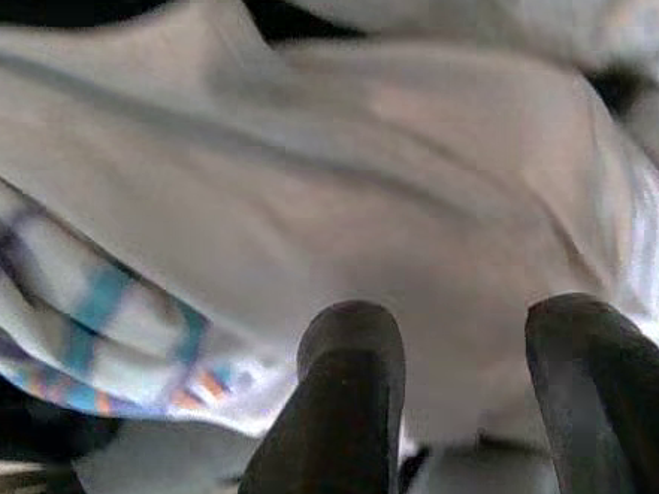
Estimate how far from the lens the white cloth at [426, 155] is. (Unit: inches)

5.8 inches

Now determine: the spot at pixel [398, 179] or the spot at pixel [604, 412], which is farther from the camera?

the spot at pixel [398, 179]

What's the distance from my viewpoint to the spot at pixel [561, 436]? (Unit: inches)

3.2 inches

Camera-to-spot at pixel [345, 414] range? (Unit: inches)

2.6 inches

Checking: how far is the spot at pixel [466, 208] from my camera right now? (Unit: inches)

5.9 inches

